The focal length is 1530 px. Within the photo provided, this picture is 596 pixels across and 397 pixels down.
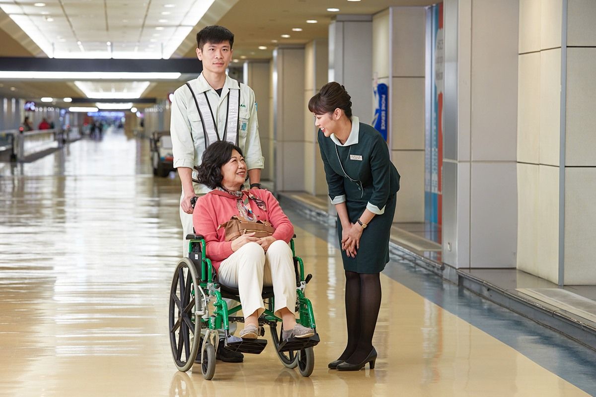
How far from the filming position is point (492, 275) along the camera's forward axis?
38.1 feet

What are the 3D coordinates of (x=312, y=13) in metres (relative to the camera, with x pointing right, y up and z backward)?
(0.18, 2.34, -19.37)

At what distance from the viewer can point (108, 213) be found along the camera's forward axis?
2178cm

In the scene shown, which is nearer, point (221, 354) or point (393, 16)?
point (221, 354)

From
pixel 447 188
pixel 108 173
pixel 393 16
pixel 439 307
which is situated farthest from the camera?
pixel 108 173

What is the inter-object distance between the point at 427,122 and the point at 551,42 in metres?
8.03

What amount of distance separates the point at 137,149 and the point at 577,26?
2614 inches

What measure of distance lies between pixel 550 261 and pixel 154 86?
166ft

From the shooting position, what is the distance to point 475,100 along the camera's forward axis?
39.4 feet

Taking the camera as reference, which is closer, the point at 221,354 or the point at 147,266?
the point at 221,354

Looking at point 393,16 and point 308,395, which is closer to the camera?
point 308,395

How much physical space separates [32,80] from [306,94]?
851 inches

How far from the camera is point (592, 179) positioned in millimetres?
10680

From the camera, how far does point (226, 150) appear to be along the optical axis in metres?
7.40

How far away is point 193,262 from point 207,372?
1.73 feet

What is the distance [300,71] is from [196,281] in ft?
69.6

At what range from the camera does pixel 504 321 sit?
382 inches

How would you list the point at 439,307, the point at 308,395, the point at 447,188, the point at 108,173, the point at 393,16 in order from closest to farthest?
the point at 308,395
the point at 439,307
the point at 447,188
the point at 393,16
the point at 108,173

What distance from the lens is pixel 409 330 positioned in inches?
362

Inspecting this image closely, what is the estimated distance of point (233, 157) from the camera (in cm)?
743

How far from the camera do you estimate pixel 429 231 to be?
1687cm

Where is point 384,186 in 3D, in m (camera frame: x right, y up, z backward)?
(0.41, 0.06, -7.21)

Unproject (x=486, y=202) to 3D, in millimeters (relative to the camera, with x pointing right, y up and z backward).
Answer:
(1499, -33, -12126)
